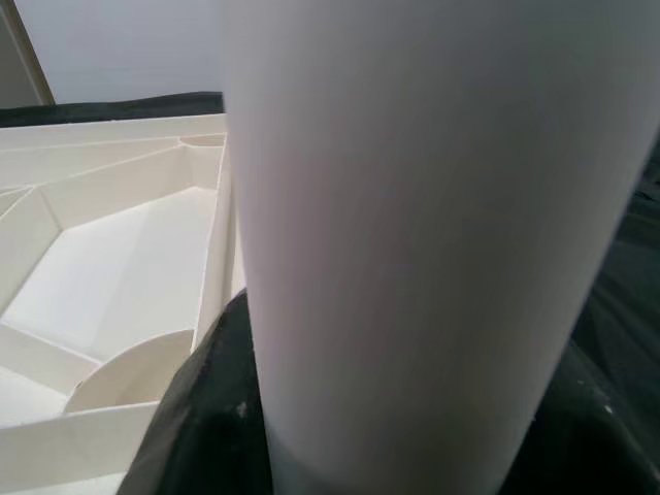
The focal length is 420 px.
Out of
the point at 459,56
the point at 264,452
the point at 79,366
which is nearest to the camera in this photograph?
the point at 459,56

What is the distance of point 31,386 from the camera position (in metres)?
0.196

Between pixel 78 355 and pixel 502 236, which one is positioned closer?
pixel 502 236

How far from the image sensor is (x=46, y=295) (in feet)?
0.873

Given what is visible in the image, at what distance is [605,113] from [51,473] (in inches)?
7.31

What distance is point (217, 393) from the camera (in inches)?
2.29

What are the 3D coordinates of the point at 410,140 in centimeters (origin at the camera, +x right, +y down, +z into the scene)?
(0.8, -1.0, 4.2)

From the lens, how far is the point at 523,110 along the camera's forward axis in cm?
4.1

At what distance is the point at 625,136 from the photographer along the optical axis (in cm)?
4.4

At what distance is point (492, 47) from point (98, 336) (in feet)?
0.809

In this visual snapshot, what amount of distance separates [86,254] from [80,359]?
0.396ft

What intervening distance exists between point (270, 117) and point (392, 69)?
0.014m

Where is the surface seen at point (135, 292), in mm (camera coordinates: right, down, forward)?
(-123, 31, 266)

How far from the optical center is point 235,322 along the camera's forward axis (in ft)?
0.227

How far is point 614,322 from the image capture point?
231mm

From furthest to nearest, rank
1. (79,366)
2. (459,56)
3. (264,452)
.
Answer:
1. (79,366)
2. (264,452)
3. (459,56)

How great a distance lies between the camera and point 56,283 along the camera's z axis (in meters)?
0.277

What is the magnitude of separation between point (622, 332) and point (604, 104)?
23.2 cm

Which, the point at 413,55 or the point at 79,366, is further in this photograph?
the point at 79,366

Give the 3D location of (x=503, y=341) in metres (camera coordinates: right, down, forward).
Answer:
(0.023, 0.013, 0.055)

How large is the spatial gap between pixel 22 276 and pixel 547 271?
333 mm

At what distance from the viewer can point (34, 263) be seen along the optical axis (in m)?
0.300
